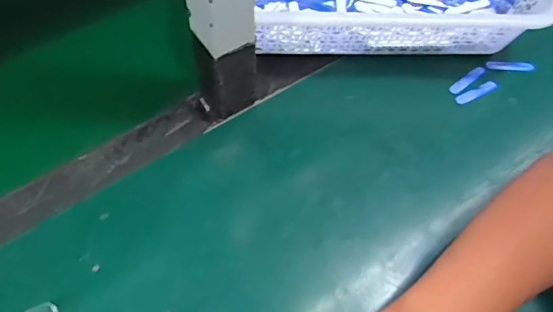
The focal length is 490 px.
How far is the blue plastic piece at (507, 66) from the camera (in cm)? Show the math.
Opposite edges: (485, 65), (534, 67)
True span: about 5.5 cm
Span in the image = sqrt((534 - 485)^2 + (67 - 65)^2) = 49 px
Distance = focal length * true span / span in the image = 490 * 5.5 / 49 = 55.0 cm
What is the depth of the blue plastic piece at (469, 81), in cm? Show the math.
Opposite edges: (450, 92), (484, 67)
True span: about 4.5 cm
Span in the image = sqrt((484 - 450)^2 + (92 - 67)^2) = 42 px
Distance = focal length * true span / span in the image = 490 * 4.5 / 42 = 52.5 cm
